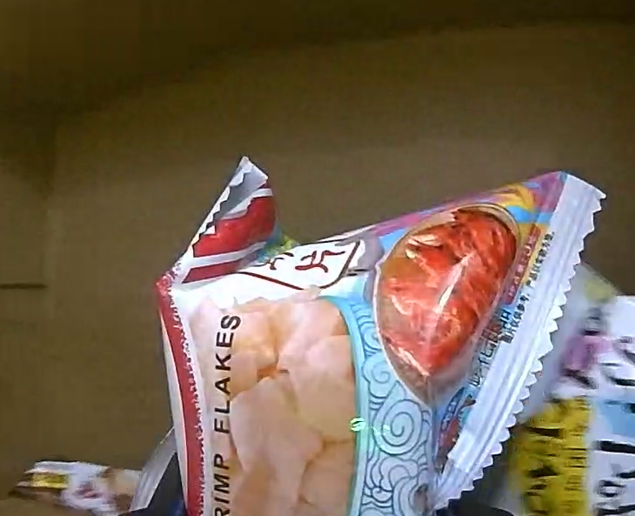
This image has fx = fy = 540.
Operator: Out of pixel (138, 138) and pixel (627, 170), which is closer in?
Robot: pixel (627, 170)
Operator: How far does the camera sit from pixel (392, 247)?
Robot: about 3.7 in
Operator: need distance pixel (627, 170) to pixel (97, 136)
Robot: about 7.9 in
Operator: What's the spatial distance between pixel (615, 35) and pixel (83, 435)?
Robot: about 9.6 in
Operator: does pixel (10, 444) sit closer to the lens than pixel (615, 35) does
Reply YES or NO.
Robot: NO
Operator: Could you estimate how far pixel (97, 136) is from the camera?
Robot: about 8.4 in
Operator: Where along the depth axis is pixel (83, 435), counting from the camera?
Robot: about 7.8 in
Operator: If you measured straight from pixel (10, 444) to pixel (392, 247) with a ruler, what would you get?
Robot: about 7.4 in
